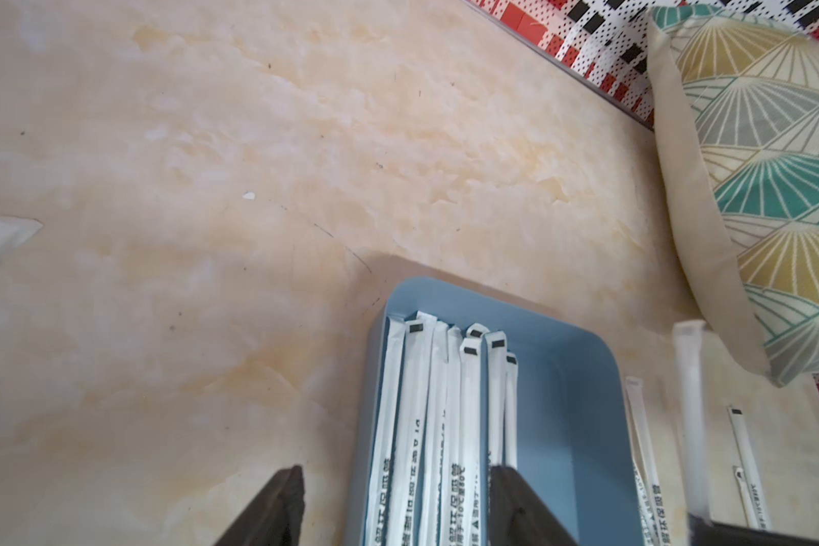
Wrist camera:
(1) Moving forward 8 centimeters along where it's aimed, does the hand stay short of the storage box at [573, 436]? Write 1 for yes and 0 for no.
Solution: 1
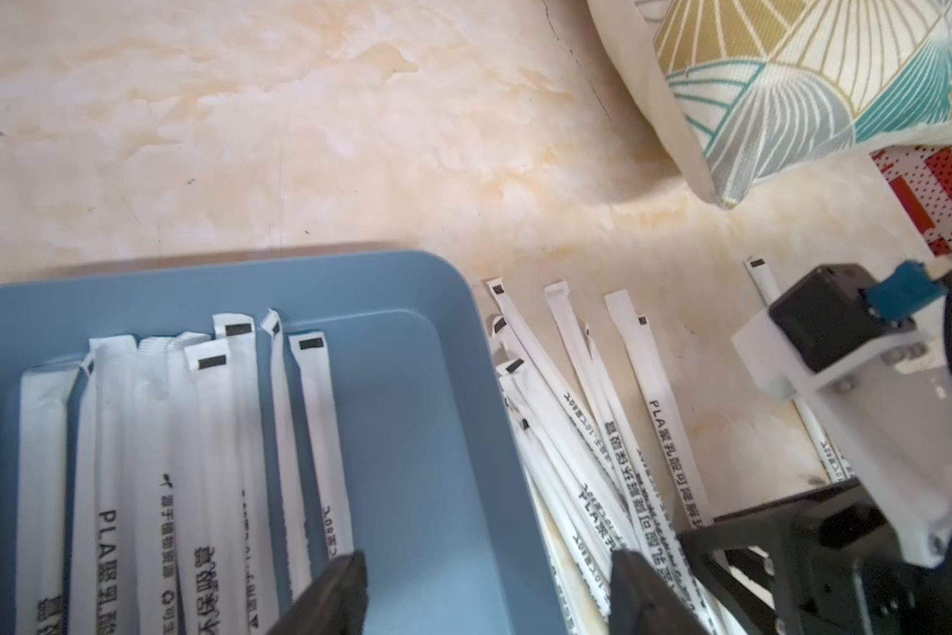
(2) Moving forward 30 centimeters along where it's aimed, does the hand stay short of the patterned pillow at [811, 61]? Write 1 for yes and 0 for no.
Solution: 0
